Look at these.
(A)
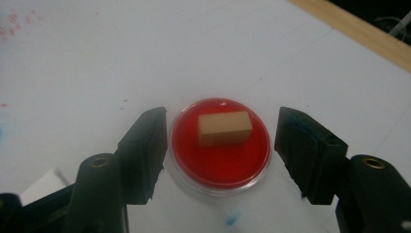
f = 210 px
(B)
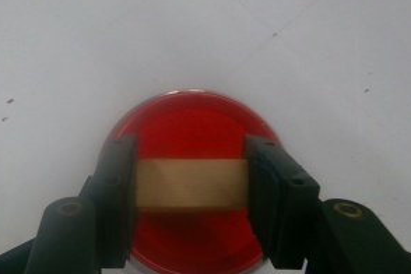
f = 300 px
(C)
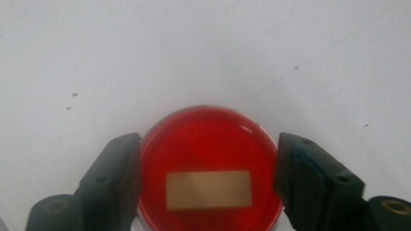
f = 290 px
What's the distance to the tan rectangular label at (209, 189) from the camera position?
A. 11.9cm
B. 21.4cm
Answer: A
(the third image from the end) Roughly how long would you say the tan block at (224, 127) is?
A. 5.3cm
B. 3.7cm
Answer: B
